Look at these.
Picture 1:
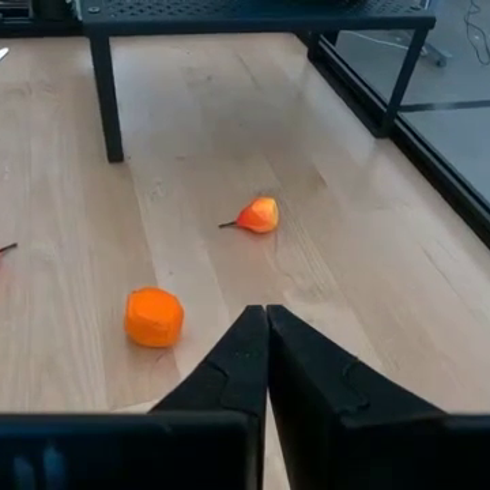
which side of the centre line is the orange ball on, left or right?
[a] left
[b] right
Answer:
a
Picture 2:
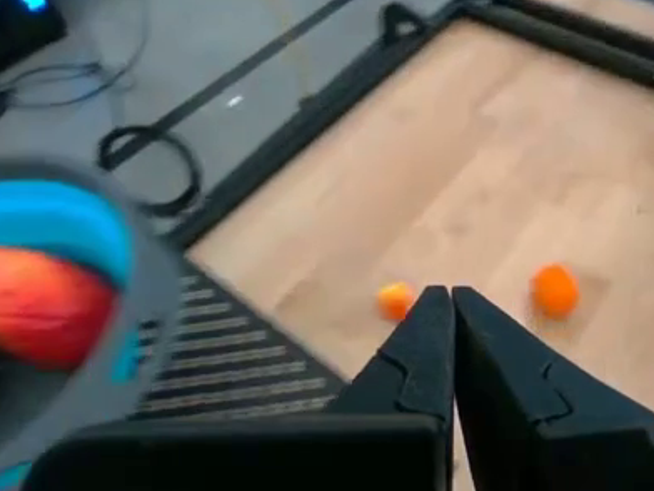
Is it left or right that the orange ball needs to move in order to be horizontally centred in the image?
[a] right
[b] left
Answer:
b
